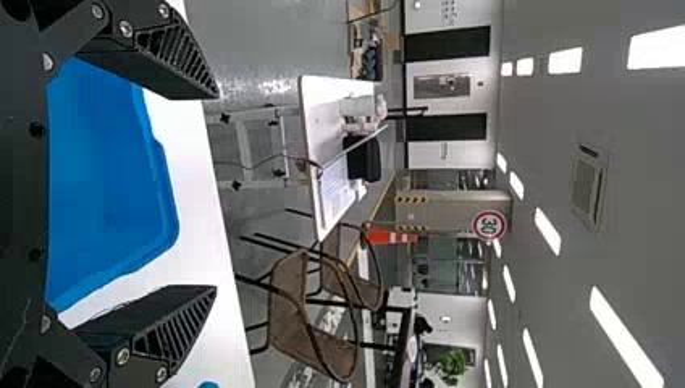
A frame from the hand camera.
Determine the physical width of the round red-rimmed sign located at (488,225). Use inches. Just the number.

18.3

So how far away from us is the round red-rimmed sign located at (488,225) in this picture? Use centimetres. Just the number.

493.1

